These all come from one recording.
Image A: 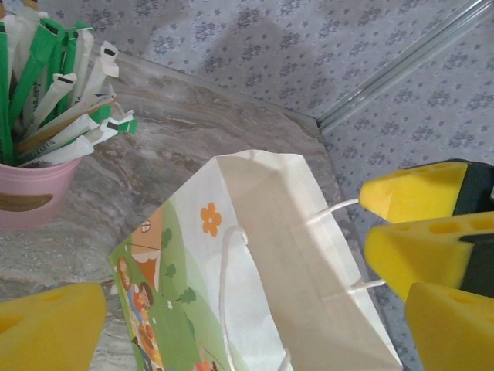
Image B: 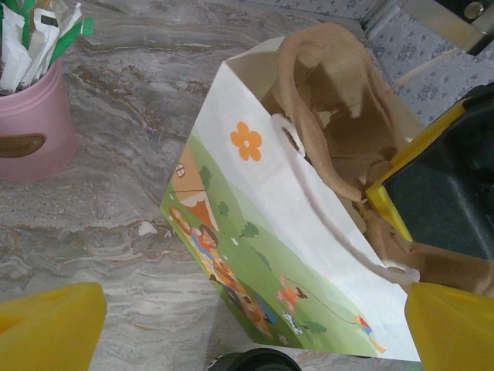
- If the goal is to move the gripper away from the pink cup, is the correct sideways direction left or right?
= right
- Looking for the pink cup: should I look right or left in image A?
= left
